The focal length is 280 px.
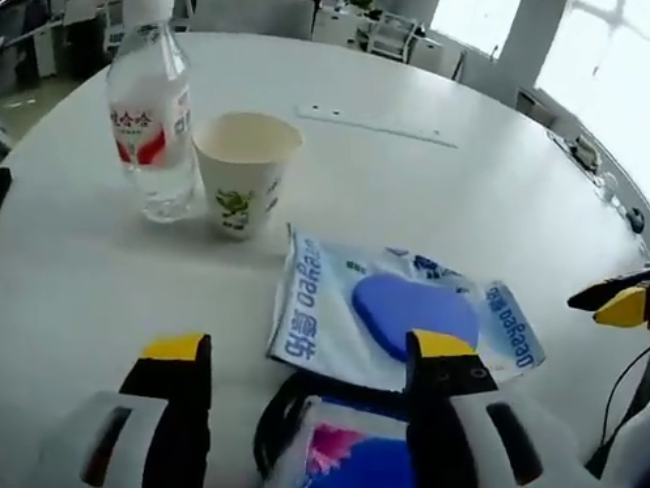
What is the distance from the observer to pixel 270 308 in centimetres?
18.5

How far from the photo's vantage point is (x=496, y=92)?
7.243 ft

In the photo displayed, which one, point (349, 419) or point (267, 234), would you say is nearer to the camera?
point (349, 419)

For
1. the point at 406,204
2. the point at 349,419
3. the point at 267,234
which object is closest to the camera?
the point at 349,419

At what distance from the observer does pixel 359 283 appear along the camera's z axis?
0.189m

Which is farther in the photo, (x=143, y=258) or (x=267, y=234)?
(x=267, y=234)

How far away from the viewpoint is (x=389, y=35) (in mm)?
2372

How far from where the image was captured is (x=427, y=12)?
9.574ft

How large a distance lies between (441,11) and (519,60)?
1.786m

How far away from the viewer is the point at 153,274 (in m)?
0.174

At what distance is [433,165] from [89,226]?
419 millimetres

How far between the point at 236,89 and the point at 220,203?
308 millimetres

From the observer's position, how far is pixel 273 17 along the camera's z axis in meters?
0.726

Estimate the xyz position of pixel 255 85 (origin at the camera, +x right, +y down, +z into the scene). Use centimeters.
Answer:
(-11.6, -26.6, 40.2)

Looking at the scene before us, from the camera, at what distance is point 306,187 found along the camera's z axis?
269 mm

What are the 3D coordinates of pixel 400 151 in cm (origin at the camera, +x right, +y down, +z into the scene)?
(10.8, -12.8, 36.4)

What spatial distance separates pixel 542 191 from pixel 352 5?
3.339 meters

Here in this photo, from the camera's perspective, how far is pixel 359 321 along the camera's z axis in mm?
166

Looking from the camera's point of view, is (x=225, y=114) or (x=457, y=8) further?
(x=457, y=8)

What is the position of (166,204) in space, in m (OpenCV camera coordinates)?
(-0.123, -0.028, 0.189)

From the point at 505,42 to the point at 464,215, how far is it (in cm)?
316.9

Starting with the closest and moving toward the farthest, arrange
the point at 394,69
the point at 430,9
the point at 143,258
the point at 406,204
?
the point at 143,258 → the point at 406,204 → the point at 394,69 → the point at 430,9

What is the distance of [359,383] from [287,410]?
0.156ft
